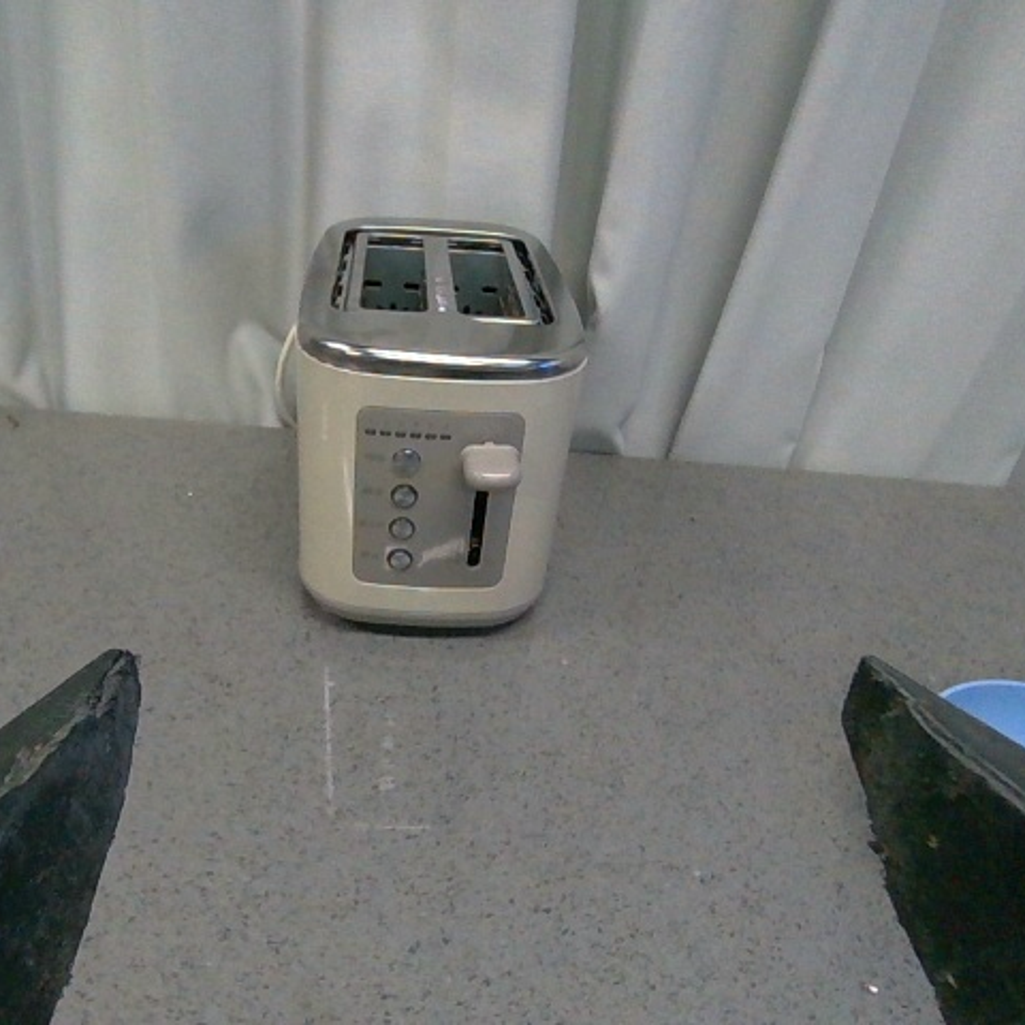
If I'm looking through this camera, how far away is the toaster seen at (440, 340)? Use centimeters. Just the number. 41.6
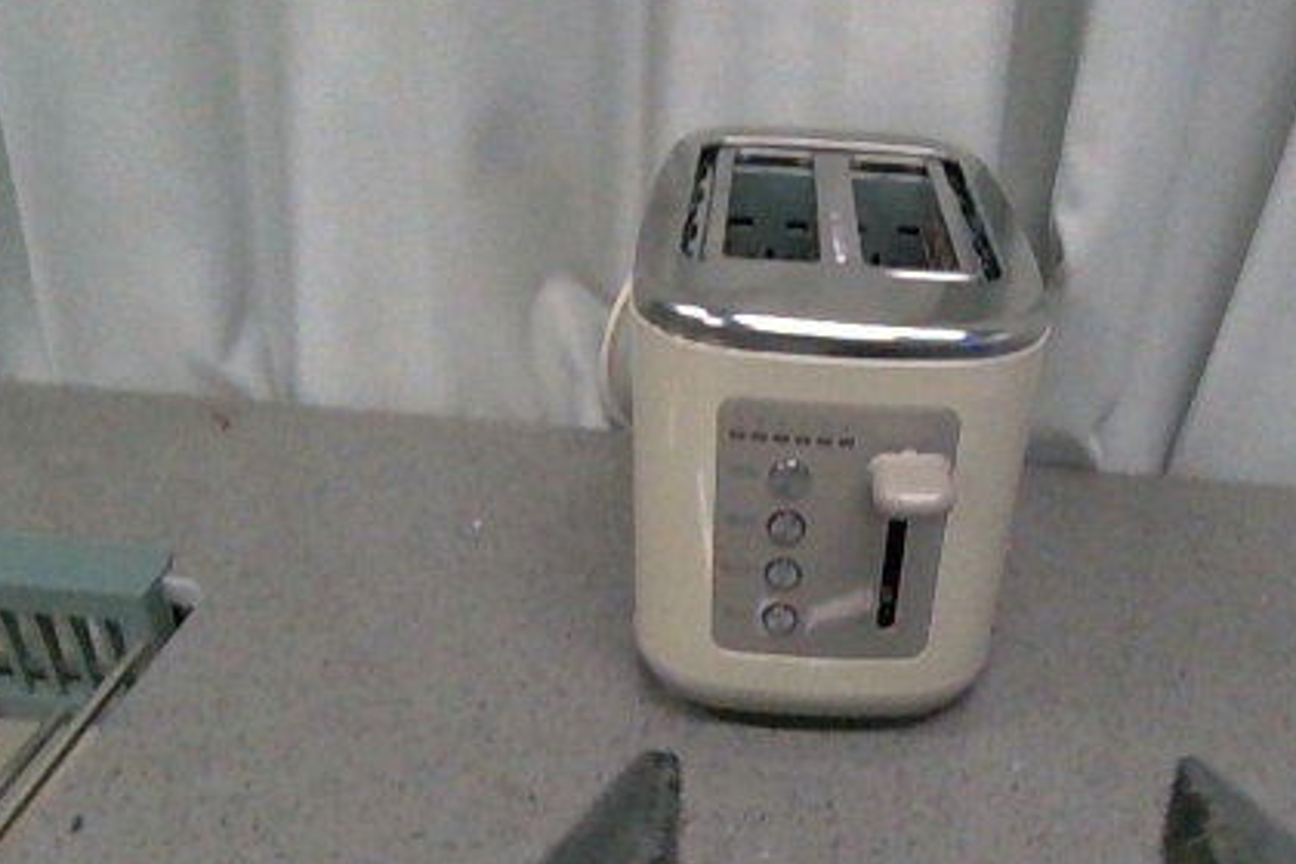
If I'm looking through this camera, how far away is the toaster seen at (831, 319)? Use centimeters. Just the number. 41.1
